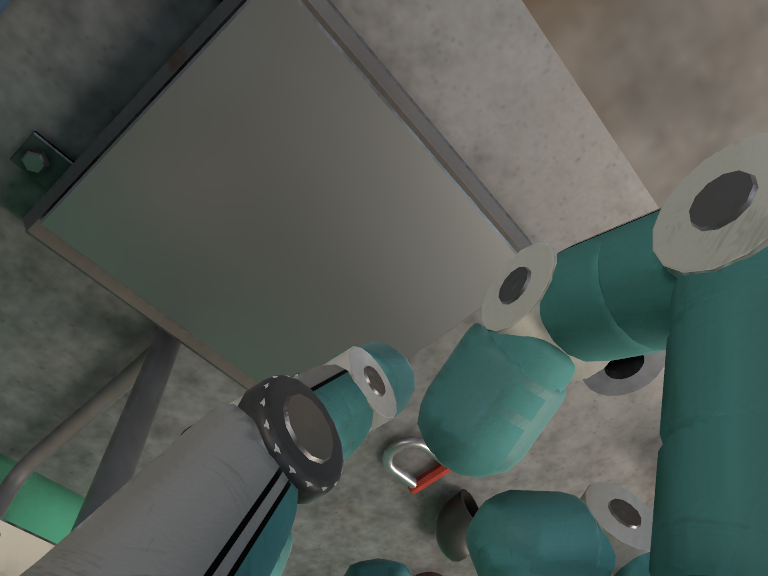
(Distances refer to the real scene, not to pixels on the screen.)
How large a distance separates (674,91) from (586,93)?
0.201m

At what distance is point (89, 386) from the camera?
0.568 metres

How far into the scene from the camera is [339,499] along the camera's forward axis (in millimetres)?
682

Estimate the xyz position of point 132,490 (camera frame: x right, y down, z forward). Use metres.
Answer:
(-0.026, 0.021, 0.060)

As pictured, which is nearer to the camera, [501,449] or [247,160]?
[501,449]

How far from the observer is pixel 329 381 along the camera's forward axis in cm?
10.1

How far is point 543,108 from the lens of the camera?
45.5cm

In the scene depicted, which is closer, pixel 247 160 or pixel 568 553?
pixel 568 553

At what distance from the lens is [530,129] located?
46.3cm

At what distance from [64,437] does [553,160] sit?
51.4 centimetres

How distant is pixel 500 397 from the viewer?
86 millimetres

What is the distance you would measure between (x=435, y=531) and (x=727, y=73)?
120.2 cm

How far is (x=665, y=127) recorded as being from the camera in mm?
1360

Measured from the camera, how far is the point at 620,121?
1345mm

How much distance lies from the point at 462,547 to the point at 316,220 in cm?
45.4

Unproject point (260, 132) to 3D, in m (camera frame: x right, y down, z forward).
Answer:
(-0.082, -0.104, 0.393)

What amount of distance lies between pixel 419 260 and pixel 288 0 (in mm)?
201

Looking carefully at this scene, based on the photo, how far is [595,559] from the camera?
0.106 meters

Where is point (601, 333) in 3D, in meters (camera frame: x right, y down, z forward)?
(0.028, 0.006, 0.076)

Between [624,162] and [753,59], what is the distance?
1.089 metres

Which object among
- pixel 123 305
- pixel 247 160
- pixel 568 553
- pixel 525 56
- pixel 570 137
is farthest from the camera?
pixel 123 305

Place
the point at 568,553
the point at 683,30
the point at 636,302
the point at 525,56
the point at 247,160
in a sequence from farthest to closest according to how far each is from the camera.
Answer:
the point at 683,30 → the point at 525,56 → the point at 247,160 → the point at 568,553 → the point at 636,302
